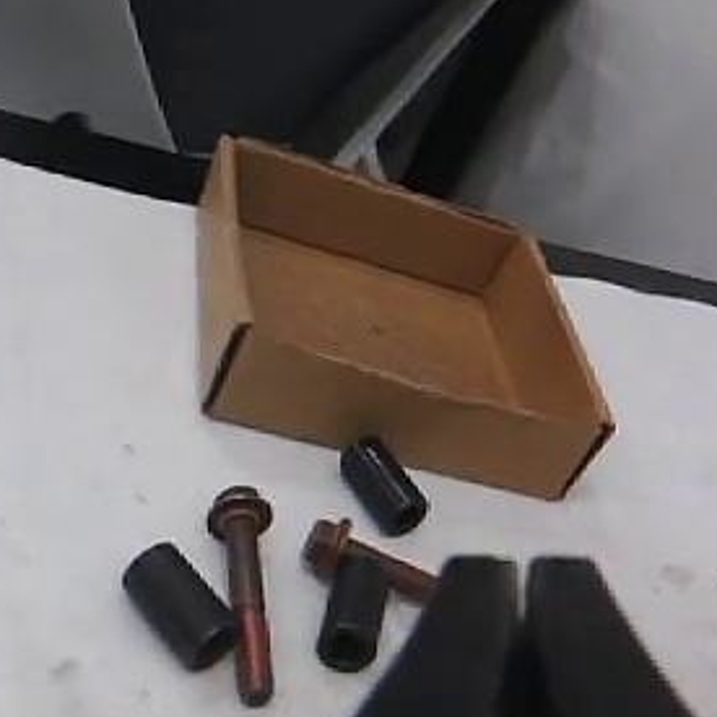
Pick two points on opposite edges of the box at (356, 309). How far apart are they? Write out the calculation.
Physical span ≈ 15.9 cm
Opposite edges: (202, 271), (588, 368)
Apparent span = sqrt((588 - 202)^2 + (368 - 271)^2) = 398 px
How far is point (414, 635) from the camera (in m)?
0.098
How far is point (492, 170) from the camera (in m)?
1.591
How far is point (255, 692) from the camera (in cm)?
35.0
